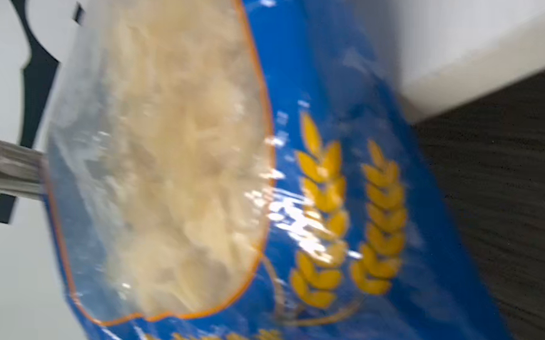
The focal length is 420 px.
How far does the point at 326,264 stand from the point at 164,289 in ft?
0.197

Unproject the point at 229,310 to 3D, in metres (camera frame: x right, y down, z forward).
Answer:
(-0.011, 0.035, 0.111)

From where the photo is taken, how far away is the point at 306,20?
0.301ft

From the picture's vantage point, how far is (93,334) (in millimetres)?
168

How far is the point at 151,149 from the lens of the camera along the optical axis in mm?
134

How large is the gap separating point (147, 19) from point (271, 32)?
56 mm

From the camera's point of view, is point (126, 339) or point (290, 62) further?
point (126, 339)

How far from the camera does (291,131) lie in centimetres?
9.3

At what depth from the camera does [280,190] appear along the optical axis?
0.314 feet

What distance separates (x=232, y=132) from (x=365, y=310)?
5.0 cm

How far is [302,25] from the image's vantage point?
0.092 m

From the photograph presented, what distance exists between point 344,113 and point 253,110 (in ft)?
0.072

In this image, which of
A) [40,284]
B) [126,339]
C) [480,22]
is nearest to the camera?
[480,22]

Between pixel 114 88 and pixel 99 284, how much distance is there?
67mm

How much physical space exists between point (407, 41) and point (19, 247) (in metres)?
0.463

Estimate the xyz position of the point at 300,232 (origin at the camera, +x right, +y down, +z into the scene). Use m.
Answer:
(0.007, 0.013, 0.094)

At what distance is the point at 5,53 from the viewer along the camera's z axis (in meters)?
0.421

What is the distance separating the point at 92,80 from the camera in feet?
0.540

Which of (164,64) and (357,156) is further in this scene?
(164,64)

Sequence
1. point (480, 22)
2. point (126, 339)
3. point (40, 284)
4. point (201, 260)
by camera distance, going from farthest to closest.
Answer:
point (40, 284) → point (126, 339) → point (201, 260) → point (480, 22)

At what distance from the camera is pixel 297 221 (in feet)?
0.309

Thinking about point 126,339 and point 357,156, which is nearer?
point 357,156

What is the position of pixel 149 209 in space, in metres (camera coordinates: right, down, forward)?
(-0.039, 0.012, 0.136)
